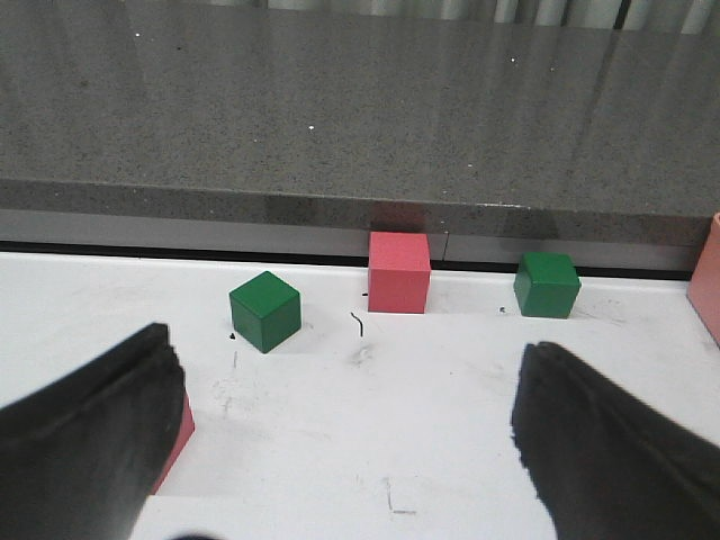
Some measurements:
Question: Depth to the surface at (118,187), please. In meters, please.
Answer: 0.568 m

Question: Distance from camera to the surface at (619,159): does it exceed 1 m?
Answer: no

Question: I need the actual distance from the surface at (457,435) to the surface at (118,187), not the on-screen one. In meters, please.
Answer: 0.408 m

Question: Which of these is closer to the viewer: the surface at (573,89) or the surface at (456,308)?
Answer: the surface at (456,308)

